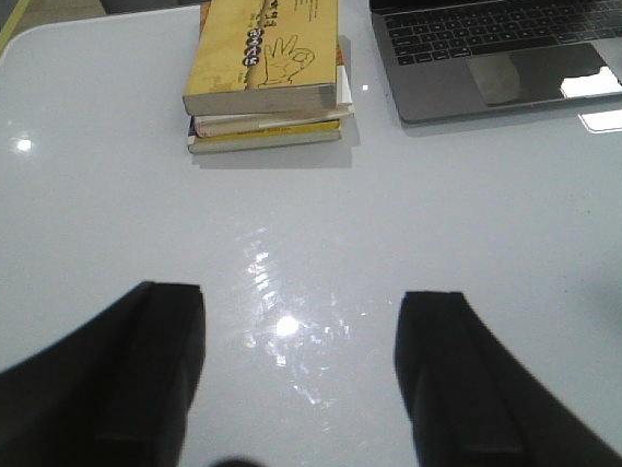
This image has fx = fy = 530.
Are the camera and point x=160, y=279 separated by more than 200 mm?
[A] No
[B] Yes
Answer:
[B]
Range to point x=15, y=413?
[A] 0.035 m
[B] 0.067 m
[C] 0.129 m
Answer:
[B]
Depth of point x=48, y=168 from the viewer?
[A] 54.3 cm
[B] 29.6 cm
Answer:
[A]
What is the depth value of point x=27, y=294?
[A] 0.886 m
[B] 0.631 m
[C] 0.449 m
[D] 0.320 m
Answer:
[C]
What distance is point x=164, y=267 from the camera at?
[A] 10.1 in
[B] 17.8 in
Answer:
[B]
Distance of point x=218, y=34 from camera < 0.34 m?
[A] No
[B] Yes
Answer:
[A]
